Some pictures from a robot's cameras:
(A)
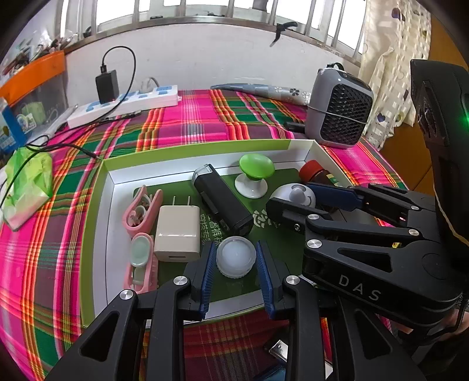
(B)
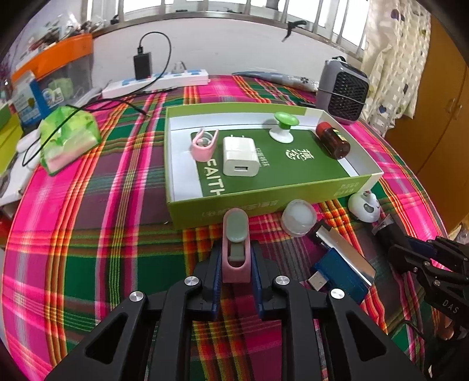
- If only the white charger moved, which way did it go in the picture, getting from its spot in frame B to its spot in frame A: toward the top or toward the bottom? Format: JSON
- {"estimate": "toward the bottom"}
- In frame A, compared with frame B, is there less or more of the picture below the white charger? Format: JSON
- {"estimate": "less"}
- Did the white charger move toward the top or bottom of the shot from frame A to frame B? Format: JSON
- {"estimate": "top"}
